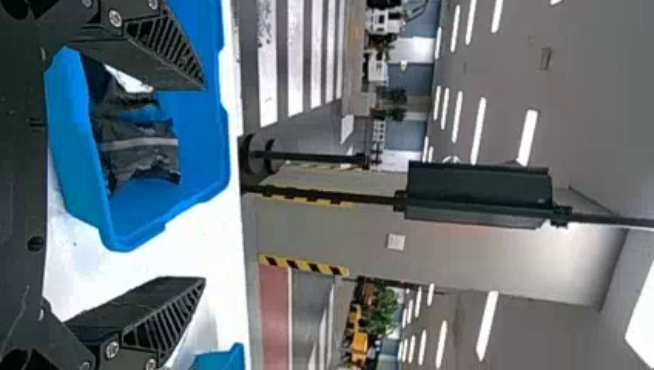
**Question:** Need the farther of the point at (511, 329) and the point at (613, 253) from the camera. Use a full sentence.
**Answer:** Measured from the camera, the farther of the point at (511, 329) and the point at (613, 253) is the point at (511, 329).

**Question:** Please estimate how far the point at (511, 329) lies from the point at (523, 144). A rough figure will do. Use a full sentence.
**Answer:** distance from the point at (511, 329) to the point at (523, 144) is roughly 2.3 metres

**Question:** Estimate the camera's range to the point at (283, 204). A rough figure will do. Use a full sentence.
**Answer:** The distance from the camera to the point at (283, 204) is 2.7 metres.

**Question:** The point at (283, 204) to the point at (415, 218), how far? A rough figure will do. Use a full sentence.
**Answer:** The vector from the point at (283, 204) to the point at (415, 218) has a length of 1.2 metres.

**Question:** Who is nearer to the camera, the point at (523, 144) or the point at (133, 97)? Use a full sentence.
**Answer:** Depth-wise, of the point at (523, 144) and the point at (133, 97), the nearer is the point at (133, 97).

